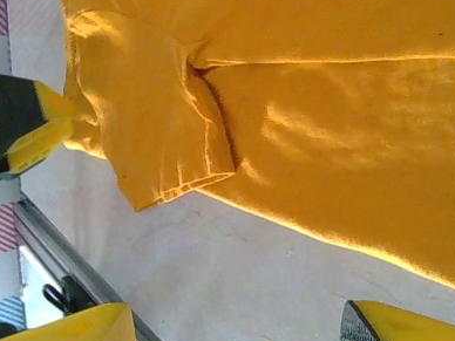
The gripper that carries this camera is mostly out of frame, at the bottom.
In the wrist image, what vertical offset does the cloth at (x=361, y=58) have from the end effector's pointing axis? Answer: up by 1.8 cm
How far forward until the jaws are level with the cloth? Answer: about 14.2 cm
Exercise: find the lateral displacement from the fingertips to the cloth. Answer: right by 5.8 cm
